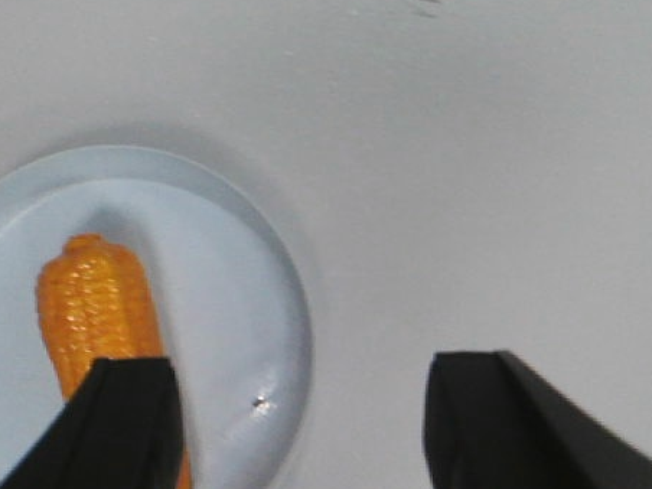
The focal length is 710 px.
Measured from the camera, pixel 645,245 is 31 centimetres away.
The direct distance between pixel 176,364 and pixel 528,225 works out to 17 centimetres.
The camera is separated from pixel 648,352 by 31 centimetres.
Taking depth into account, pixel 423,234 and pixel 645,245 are 9 centimetres apart.
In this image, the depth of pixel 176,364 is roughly 32 centimetres.
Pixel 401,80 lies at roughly 32 centimetres from the camera.
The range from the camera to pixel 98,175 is 31 centimetres.
